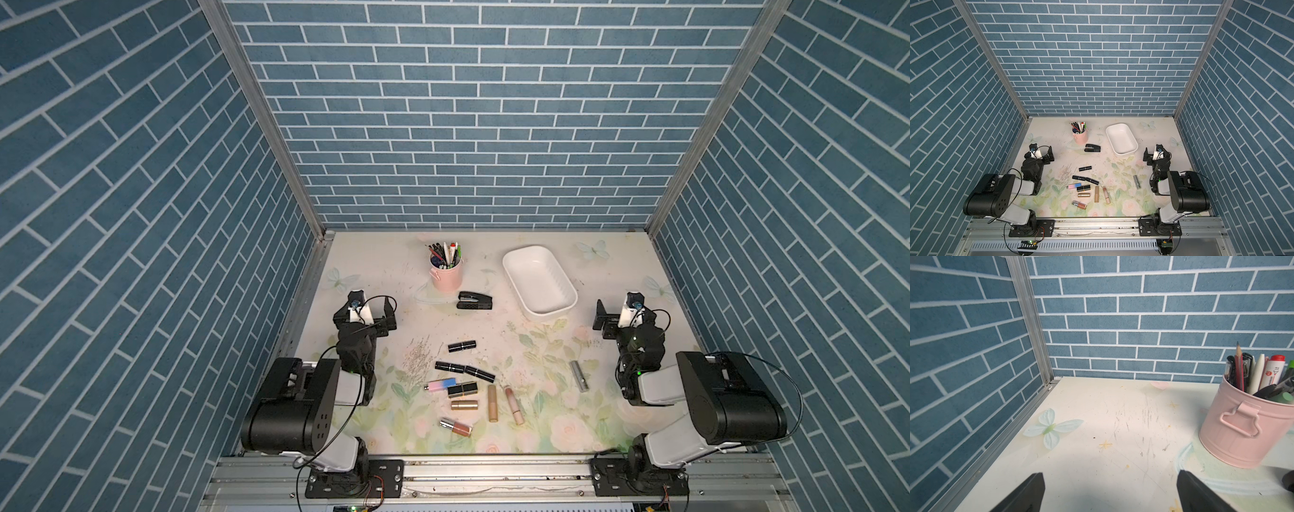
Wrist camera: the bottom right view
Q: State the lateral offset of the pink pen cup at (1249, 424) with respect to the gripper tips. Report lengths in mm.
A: right 181
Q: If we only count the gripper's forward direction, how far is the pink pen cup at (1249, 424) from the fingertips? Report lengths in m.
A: 0.086
